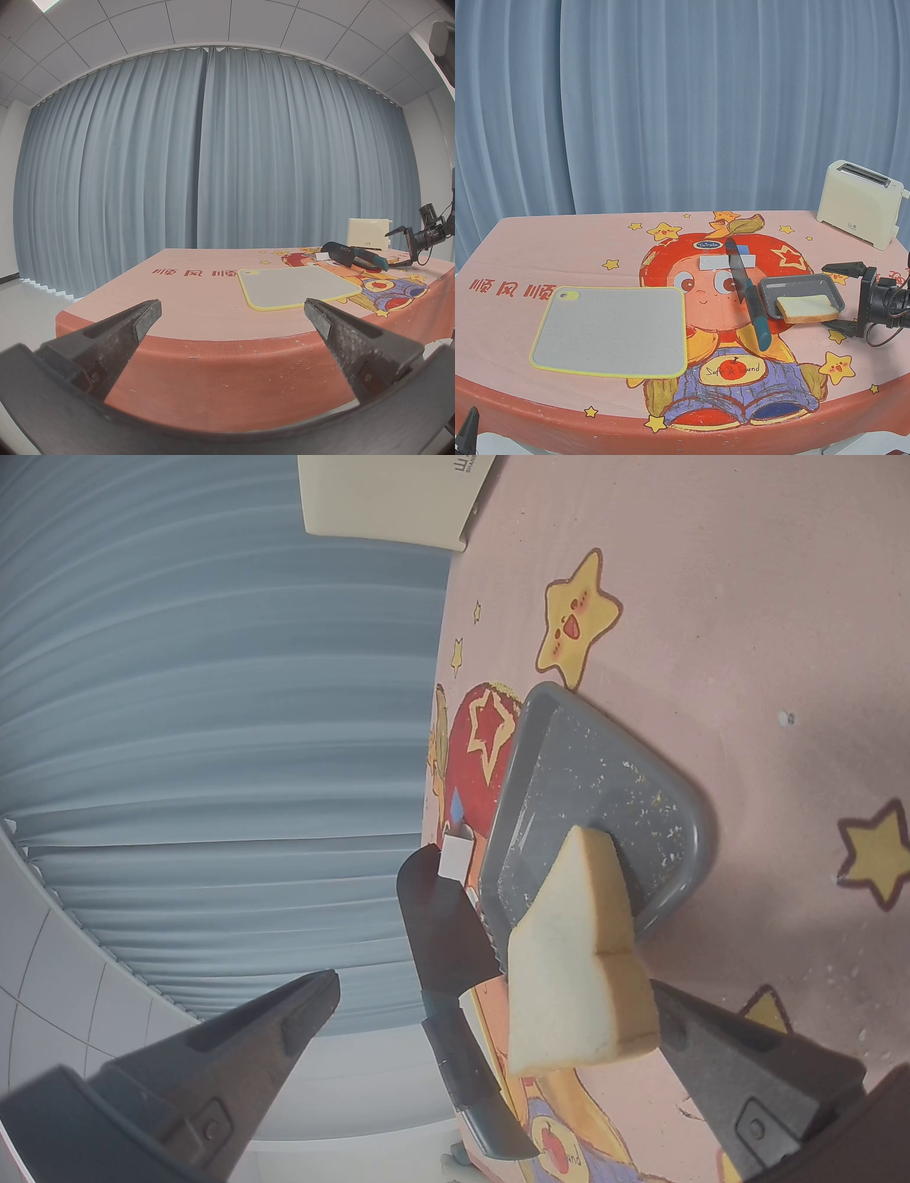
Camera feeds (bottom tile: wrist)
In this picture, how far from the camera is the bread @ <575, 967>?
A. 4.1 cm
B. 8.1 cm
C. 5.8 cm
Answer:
B
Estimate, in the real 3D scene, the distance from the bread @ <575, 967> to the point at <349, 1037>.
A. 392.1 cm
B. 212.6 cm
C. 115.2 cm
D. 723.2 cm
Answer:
A
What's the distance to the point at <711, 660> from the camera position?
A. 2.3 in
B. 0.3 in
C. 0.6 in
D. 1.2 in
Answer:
A
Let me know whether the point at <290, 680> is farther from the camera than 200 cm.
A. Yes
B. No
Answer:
B
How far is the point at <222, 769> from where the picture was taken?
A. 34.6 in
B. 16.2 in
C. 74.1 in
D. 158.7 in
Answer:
A
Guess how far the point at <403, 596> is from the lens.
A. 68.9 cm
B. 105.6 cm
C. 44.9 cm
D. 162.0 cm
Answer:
A
